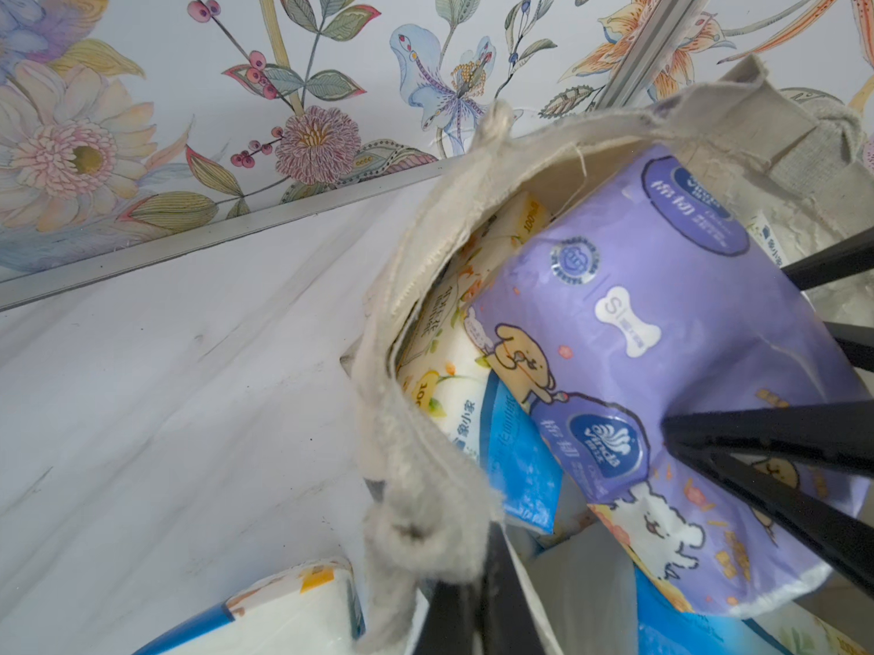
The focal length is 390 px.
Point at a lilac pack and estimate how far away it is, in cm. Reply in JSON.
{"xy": [641, 318], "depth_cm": 12.1}
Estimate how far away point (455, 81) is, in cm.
43.4
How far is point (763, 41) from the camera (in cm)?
46.5
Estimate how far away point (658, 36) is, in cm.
53.3
